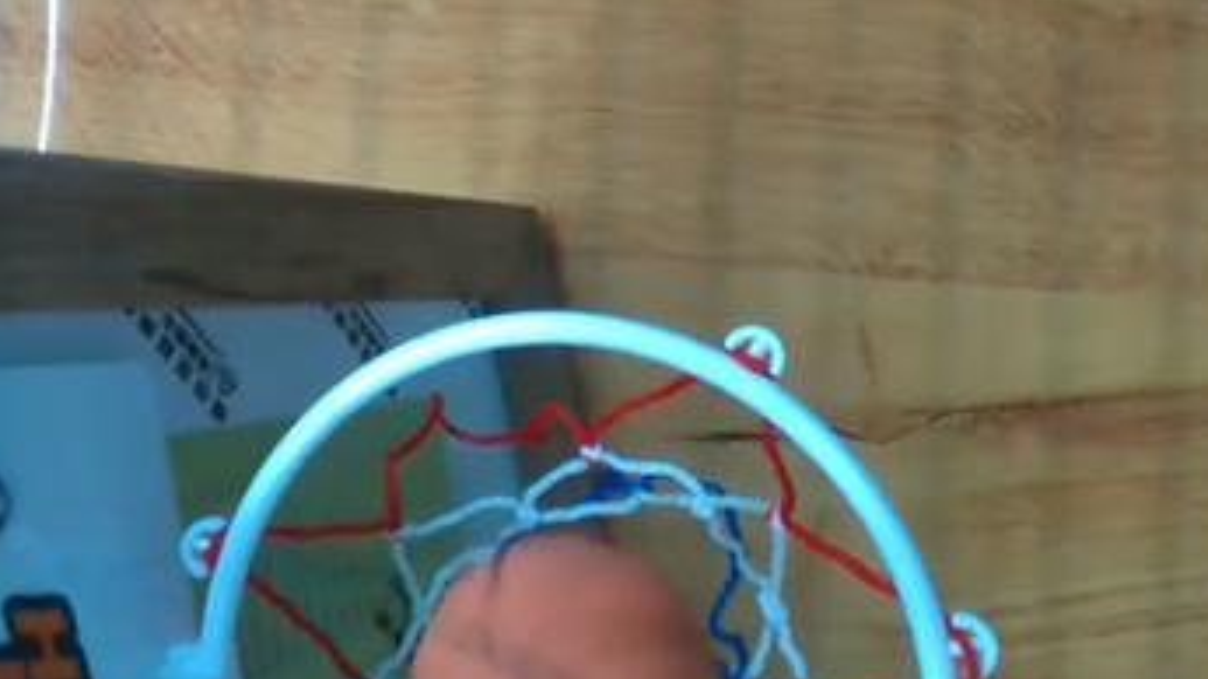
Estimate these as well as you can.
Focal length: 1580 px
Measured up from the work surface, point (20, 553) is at 9.3 in.
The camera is 20.7 in above the work surface.
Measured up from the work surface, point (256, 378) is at 6.1 in.
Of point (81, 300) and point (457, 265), point (457, 265) is lower.
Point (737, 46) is 0.0 in above the work surface.
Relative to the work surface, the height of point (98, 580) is 8.5 in.
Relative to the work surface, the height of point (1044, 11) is 0.0 in.
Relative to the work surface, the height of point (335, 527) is 6.6 in.
